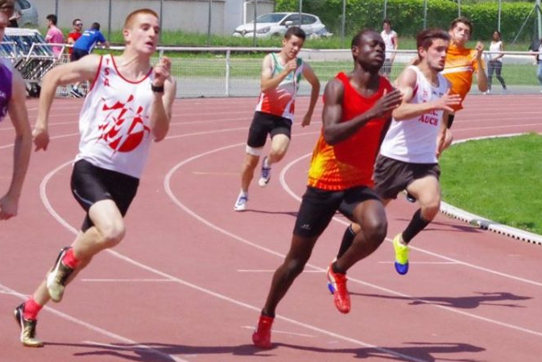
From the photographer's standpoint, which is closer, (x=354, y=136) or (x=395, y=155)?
(x=354, y=136)

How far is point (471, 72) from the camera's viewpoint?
518 inches

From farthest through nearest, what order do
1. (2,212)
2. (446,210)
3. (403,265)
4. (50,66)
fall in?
1. (50,66)
2. (446,210)
3. (403,265)
4. (2,212)

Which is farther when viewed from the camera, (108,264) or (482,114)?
(482,114)

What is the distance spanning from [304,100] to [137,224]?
737 inches

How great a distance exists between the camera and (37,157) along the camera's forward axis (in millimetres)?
19124

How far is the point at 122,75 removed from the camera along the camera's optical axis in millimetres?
7874

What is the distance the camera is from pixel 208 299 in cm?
988

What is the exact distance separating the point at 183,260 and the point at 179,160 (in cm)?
820

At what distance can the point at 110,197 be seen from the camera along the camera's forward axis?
308 inches

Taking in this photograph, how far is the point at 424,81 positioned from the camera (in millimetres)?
10440

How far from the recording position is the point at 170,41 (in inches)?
1830

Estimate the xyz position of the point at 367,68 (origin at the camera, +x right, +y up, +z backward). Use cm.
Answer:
(58, 67, -823)

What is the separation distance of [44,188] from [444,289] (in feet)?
21.4

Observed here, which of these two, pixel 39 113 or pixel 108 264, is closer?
pixel 39 113

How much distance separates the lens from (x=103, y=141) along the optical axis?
7.84 metres

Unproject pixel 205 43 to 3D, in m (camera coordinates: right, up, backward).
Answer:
(-2.25, 4.72, -47.14)

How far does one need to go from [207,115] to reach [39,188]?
430 inches

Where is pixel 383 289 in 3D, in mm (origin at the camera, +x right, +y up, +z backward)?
(871, -834, -10651)

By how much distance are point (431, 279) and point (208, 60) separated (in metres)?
21.4

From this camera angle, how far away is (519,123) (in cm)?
2853

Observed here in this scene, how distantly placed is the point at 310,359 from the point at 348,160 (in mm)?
1221

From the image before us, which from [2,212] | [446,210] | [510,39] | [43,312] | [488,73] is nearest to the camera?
[2,212]
